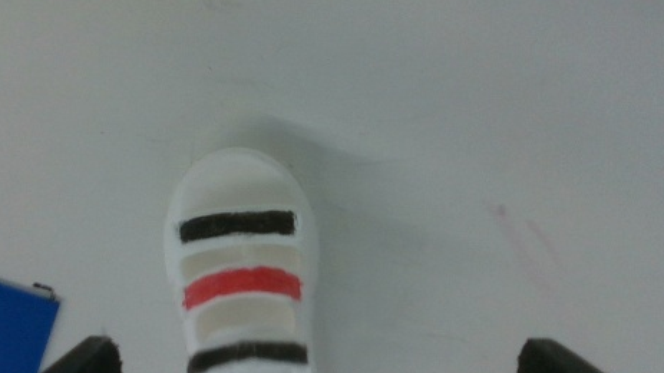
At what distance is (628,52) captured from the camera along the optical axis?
0.27 m

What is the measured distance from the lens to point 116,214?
0.801 ft

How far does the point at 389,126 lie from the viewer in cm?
25.8

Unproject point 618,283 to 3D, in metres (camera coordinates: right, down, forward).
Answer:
(0.113, 0.039, 0.267)

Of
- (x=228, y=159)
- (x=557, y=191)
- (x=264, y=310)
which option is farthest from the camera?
(x=557, y=191)

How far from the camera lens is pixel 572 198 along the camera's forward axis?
266 mm

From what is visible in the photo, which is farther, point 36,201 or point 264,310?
point 36,201

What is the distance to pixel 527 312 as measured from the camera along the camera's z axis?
262mm

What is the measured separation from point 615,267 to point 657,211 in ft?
0.09

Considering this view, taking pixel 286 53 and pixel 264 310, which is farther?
pixel 286 53

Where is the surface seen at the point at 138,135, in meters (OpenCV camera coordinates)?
(-0.075, -0.020, 0.246)

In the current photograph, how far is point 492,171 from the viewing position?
0.26 meters

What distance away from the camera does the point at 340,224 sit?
0.26m

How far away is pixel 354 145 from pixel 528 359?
0.15m

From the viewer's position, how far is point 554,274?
0.26m

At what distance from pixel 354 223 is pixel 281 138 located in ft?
0.14

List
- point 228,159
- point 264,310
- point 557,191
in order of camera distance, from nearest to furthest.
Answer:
point 264,310, point 228,159, point 557,191

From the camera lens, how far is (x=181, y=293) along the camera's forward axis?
22.1 centimetres

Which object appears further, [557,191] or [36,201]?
[557,191]

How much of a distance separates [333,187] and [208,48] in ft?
0.24

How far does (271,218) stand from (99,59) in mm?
95

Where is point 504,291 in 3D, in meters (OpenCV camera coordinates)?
(0.067, 0.042, 0.261)

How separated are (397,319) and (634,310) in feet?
0.31
